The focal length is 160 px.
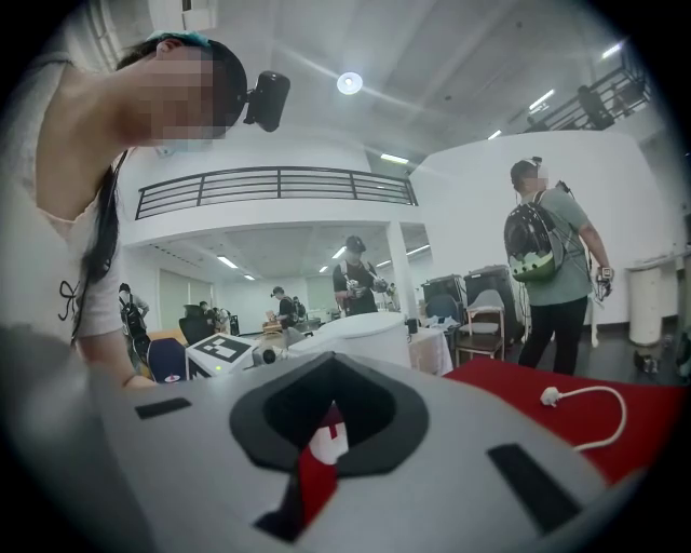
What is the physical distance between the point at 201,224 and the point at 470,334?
382.7 cm

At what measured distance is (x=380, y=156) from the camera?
427.3cm

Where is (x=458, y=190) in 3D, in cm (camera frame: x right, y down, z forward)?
(200.1, -147.2, 225.8)

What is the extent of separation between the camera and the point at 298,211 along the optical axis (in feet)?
8.27

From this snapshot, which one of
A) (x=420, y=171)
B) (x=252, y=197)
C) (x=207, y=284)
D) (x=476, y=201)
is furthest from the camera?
(x=207, y=284)

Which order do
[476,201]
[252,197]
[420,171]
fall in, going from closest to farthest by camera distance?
[476,201]
[252,197]
[420,171]

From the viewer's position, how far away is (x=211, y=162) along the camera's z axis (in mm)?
2306

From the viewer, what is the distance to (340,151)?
3.17 m

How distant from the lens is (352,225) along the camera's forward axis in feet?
9.65

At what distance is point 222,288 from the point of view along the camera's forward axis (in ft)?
15.57

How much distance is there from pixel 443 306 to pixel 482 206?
1.68 m

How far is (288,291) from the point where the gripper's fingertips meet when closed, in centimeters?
556.0

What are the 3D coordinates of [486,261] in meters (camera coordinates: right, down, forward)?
(2.167, -0.219, 1.968)

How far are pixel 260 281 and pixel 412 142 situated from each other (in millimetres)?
6547

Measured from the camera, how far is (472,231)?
2.15 m

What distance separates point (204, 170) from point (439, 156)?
4.54m

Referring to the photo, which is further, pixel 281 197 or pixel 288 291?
pixel 288 291

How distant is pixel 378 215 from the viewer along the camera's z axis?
9.519 ft

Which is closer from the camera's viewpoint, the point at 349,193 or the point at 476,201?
the point at 476,201

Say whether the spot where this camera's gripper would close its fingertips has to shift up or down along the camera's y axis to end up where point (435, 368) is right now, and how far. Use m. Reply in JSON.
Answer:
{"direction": "down", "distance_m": 0.605}

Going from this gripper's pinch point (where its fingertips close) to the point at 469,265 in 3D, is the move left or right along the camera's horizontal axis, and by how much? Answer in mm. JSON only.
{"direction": "right", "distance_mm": 2079}

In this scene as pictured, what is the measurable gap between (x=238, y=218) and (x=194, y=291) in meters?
4.13

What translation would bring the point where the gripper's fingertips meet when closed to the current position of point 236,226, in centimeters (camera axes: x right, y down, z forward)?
(-161.8, -83.7, 213.3)

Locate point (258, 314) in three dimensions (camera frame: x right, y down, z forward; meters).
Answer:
(-2.721, 1.260, 4.975)

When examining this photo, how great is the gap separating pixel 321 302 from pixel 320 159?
4.33 meters

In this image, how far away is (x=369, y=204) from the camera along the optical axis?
9.463 ft

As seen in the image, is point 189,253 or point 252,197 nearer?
point 252,197
